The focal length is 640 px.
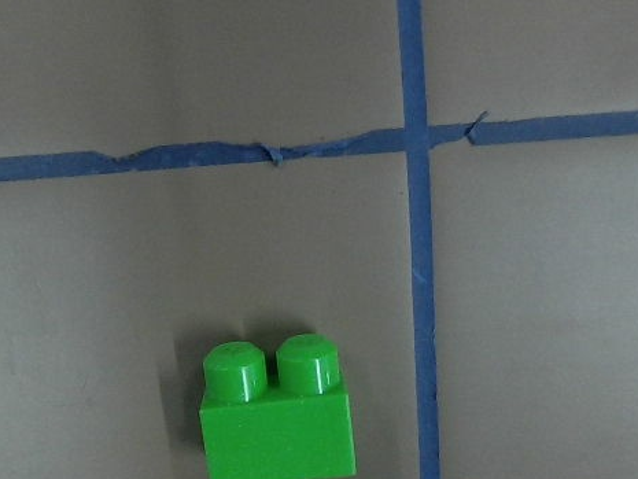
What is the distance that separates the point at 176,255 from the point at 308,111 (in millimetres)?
84

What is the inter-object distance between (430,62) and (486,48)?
0.95 inches

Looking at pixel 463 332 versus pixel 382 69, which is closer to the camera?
pixel 382 69

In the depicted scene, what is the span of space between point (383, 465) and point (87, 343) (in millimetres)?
150

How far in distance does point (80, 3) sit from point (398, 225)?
0.160 m

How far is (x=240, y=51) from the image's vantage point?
26.6 cm

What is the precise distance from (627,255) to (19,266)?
270 millimetres

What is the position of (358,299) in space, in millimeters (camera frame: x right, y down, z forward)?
(18, 27, 287)

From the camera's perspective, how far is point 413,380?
295mm

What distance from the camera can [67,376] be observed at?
0.936ft

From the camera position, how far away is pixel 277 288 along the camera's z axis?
0.284 metres

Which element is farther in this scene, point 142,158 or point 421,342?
point 421,342

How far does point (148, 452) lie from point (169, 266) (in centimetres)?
9.0

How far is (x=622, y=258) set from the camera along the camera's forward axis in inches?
11.44

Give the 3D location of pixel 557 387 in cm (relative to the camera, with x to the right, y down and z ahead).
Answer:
(11.2, 7.0, 29.9)

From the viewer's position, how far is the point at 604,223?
0.943 ft

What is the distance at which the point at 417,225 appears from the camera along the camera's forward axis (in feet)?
0.928

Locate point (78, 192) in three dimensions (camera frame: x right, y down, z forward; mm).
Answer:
(-102, -20, 272)

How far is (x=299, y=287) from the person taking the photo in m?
0.285

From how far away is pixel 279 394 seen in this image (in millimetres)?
266
